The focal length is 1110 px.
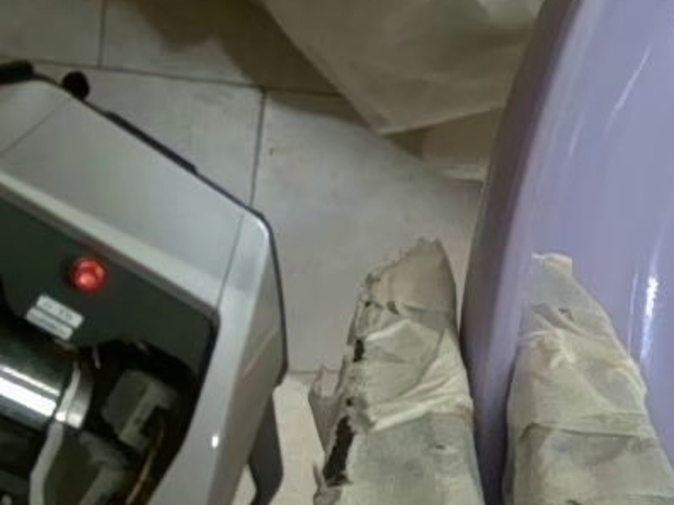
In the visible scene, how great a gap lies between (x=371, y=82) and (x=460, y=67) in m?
0.07

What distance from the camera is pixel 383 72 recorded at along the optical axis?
81.0 cm

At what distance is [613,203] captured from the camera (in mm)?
152

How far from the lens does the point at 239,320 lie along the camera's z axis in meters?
0.98

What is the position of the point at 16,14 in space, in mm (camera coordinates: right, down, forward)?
(-301, -222, 1085)

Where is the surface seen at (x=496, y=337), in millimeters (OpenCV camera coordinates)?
(18, 10, 123)

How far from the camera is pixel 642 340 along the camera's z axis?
6.21 inches

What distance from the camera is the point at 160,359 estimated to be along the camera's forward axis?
98.7 centimetres

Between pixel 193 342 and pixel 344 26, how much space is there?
33.3 cm

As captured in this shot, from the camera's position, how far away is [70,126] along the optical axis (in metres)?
0.89

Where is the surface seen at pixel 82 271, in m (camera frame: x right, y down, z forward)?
(-0.206, 0.017, 0.916)

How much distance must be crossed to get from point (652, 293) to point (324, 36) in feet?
2.10

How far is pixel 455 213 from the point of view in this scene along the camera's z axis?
134.8 cm

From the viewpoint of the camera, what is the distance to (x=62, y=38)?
110.8 centimetres

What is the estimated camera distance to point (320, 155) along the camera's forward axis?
126.1 cm
